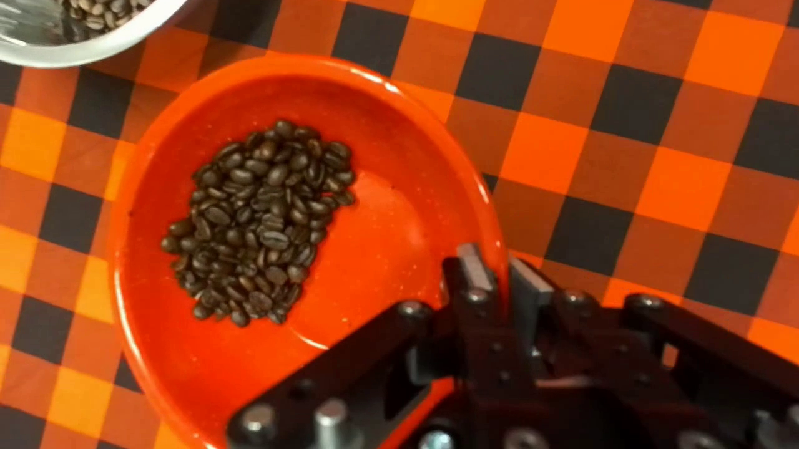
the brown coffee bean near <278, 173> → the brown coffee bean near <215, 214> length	3.3 cm
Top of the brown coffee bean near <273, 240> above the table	8.6 cm
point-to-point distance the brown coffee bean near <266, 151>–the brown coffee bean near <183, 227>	5.0 cm
